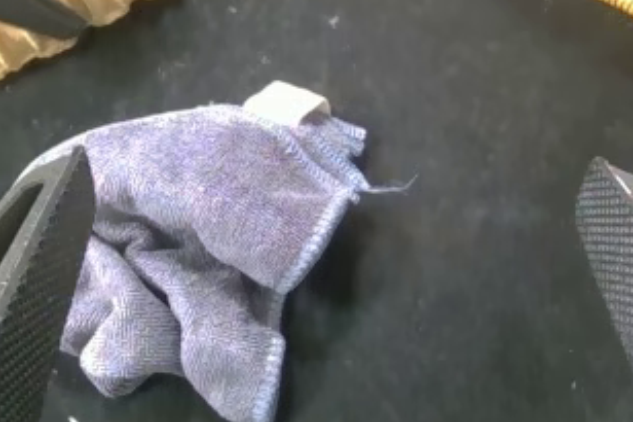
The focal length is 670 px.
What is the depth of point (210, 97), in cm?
30.8
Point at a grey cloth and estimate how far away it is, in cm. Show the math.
Location: (229, 186)
Edges: (184, 374), (208, 108)
Apparent span = √((208 - 184)² + (374 - 108)²) = 267 px
Real span ≈ 9.5 cm
Distance = focal length × real span / apparent span = 670 × 9.5 / 267 = 23.8 cm
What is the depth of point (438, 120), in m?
0.275
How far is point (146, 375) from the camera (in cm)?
23.6
